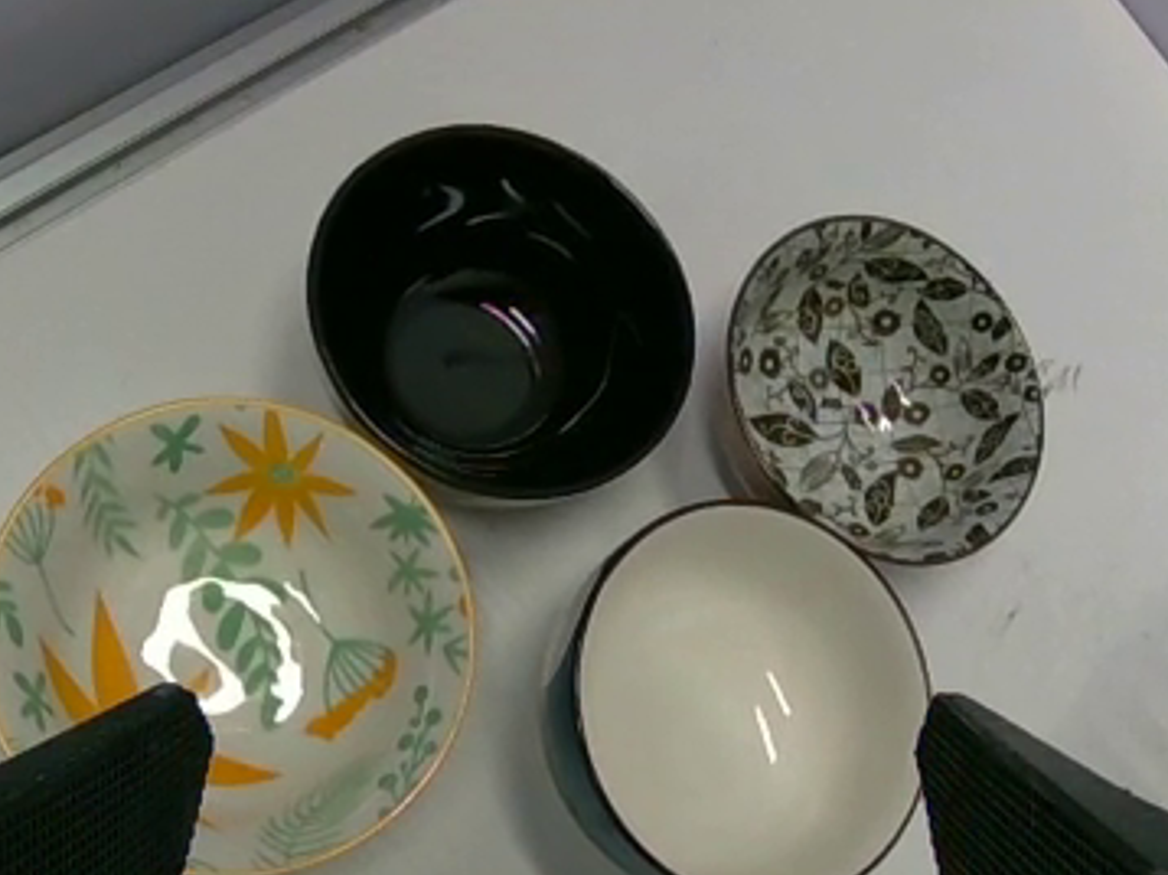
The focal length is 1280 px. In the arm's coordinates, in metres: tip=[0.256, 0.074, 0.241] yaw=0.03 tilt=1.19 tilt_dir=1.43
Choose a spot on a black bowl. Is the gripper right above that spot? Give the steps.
Black bowl: pixel (500, 308)
Spot straight below the gripper: (293, 824)
Error right in the image ≈ 0.054 m
Error up in the image ≈ 0.163 m
Image right, in the arm's axes = (cos(yaw), sin(yaw)) = (cos(0.03), sin(0.03)) = (1.000, 0.030)
Image up, in the arm's axes = (-sin(yaw), cos(yaw)) = (-0.030, 1.000)
Move = error right × image right + error up × image up = 0.054 × (1.000, 0.030) + 0.163 × (-0.030, 1.000) = (0.049, 0.165) m
Target = tip + move = (0.256, 0.074) + (0.049, 0.165) = (0.305, 0.239) m
Distance to move = √(0.049² + 0.165²) = 0.172 m
Lined up (within 0.02 m)? 0.172 ≥ 0.02, so no
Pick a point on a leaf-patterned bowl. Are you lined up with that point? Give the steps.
Leaf-patterned bowl: pixel (226, 546)
Spot straight below the gripper: (293, 824)
Error right in the image ≈ -0.022 m
Error up in the image ≈ 0.077 m
Image right, in the arm's axes = (cos(yaw), sin(yaw)) = (cos(0.03), sin(0.03)) = (1.000, 0.030)
Image up, in the arm's axes = (-sin(yaw), cos(yaw)) = (-0.030, 1.000)
Move = error right × image right + error up × image up = -0.022 × (1.000, 0.030) + 0.077 × (-0.030, 1.000) = (-0.024, 0.076) m
Target = tip + move = (0.256, 0.074) + (-0.024, 0.076) = (0.232, 0.150) m
Distance to move = √((-0.024)² + 0.076²) = 0.080 m
Lined up (within 0.02 m)? 0.080 ≥ 0.02, so no
